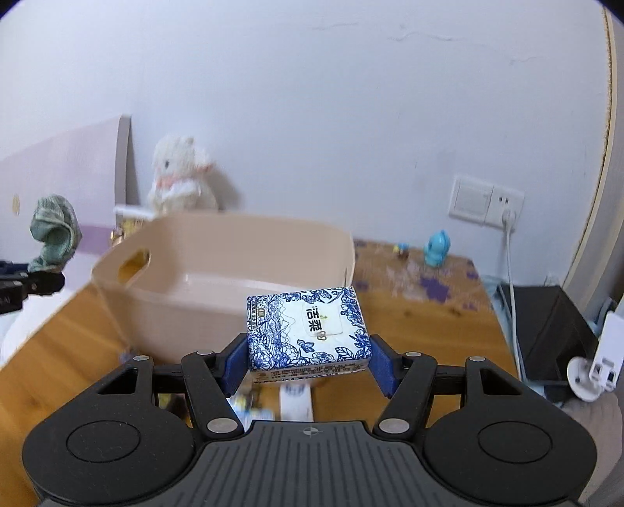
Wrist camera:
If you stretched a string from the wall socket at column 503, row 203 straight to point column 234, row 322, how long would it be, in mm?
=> About 590 millimeters
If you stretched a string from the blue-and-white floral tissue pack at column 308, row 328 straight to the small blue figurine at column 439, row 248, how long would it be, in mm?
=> About 477 millimeters
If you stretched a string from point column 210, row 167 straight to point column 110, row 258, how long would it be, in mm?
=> About 303 millimeters
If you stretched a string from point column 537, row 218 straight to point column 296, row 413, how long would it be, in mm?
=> About 651 millimeters
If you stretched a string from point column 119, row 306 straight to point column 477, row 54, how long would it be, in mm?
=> About 718 millimeters
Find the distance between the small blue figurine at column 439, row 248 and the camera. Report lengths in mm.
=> About 534 millimeters
